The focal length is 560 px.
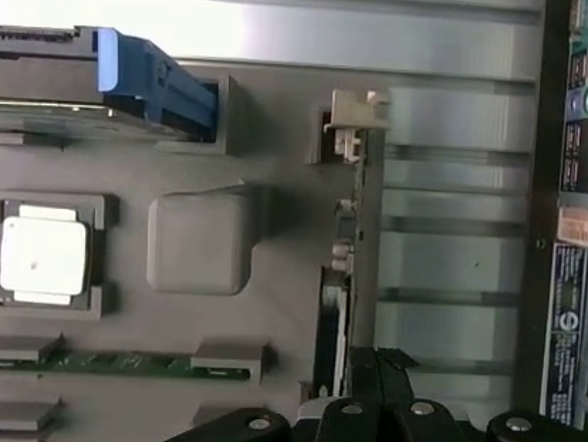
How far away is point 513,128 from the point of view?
0.298 meters

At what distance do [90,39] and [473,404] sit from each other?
0.271 metres

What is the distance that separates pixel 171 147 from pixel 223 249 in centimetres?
11.6

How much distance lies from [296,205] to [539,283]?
0.138m

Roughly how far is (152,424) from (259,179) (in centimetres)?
14.5

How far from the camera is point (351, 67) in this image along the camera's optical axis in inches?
11.81

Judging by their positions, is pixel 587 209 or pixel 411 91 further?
pixel 411 91

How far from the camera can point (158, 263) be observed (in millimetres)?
168

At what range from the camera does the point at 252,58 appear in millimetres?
304

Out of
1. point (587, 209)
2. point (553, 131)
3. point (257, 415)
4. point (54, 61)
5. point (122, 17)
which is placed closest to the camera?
point (257, 415)

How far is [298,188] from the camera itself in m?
0.305

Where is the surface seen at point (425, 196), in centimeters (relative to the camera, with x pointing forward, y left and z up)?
(30.6, -7.3, 1.3)

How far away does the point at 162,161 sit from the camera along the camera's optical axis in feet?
1.006

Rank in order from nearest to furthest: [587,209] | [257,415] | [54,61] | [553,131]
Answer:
[257,415]
[54,61]
[587,209]
[553,131]

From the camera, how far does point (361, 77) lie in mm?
298

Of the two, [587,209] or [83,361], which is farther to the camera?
[83,361]

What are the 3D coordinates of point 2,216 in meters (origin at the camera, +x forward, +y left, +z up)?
(0.301, 0.149, 0.003)

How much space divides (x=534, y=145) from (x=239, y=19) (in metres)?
0.173

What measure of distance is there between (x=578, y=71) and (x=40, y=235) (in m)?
0.287

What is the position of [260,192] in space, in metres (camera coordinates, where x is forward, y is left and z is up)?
(0.306, 0.017, 0.016)

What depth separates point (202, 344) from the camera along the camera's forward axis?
31.0cm

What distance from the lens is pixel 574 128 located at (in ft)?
0.886

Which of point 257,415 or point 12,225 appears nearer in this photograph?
point 257,415
